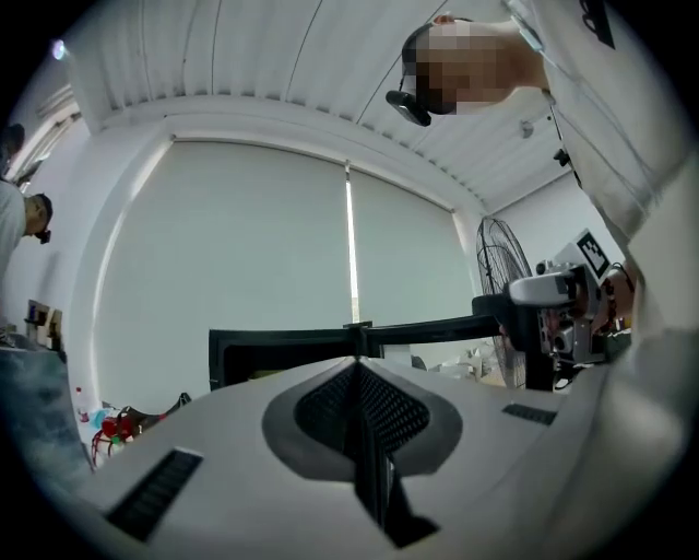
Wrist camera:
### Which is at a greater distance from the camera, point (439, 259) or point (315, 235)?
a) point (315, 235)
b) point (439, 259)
b

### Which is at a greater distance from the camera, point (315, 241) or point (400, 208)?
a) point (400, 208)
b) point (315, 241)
a

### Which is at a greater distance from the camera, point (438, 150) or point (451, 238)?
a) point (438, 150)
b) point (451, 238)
b

